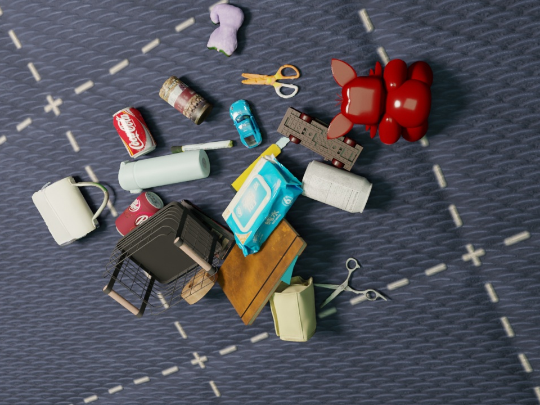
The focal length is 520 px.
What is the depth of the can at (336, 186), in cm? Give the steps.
Opposite edges: (303, 176), (368, 198)
Real size across the view ≈ 14.3 cm
Apparent size = sqrt((368 - 303)^2 + (198 - 176)^2) = 69 px
Distance = focal length * real size / apparent size = 520 * 14.3 / 69 = 107.8 cm
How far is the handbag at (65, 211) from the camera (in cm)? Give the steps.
Opposite edges: (44, 221), (106, 188)
Real size across the view ≈ 16.9 cm
Apparent size = sqrt((106 - 44)^2 + (221 - 188)^2) = 70 px
Distance = focal length * real size / apparent size = 520 * 16.9 / 70 = 125.5 cm
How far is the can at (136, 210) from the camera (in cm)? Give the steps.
Opposite edges: (116, 228), (158, 195)
Real size across the view ≈ 12.5 cm
Apparent size = sqrt((158 - 116)^2 + (228 - 195)^2) = 53 px
Distance = focal length * real size / apparent size = 520 * 12.5 / 53 = 122.6 cm
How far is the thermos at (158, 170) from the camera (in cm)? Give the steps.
Opposite edges: (118, 179), (210, 164)
Real size across the view ≈ 21.0 cm
Apparent size = sqrt((210 - 118)^2 + (179 - 164)^2) = 93 px
Distance = focal length * real size / apparent size = 520 * 21.0 / 93 = 117.4 cm
